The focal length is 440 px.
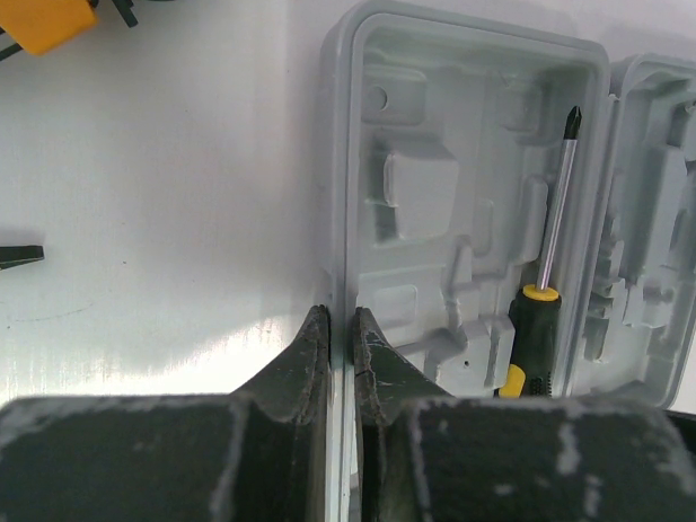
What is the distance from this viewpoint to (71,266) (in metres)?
0.120

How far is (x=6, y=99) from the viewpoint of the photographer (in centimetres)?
10.5

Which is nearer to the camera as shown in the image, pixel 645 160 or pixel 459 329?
pixel 459 329

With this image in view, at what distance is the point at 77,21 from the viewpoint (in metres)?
0.096

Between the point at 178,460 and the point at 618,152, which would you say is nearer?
the point at 178,460

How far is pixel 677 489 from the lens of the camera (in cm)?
3.0

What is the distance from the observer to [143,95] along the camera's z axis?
119 millimetres

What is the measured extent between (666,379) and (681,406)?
0.361 feet

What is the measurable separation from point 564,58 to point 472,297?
0.097m

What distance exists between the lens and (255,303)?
0.491ft

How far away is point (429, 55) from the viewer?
0.484 ft

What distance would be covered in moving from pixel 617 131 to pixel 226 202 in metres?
0.159

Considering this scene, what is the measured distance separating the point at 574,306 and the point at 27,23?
211 millimetres

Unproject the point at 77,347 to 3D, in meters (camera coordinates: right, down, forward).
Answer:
(-0.079, 0.025, 0.126)

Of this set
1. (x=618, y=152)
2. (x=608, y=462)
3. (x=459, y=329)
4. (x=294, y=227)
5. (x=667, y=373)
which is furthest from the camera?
(x=667, y=373)

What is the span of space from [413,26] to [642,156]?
0.158 meters

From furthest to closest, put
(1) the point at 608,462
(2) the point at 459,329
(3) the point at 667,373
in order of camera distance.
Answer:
(3) the point at 667,373 → (2) the point at 459,329 → (1) the point at 608,462

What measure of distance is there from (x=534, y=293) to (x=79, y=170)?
17.1 cm

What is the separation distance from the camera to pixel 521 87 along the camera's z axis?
17.3 centimetres

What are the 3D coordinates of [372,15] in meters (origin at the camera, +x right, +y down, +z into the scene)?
(0.007, -0.069, 0.122)

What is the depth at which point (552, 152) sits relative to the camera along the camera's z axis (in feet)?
0.591

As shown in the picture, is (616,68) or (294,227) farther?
(616,68)

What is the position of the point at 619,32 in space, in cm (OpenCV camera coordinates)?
(12.7, -10.7, 20.4)
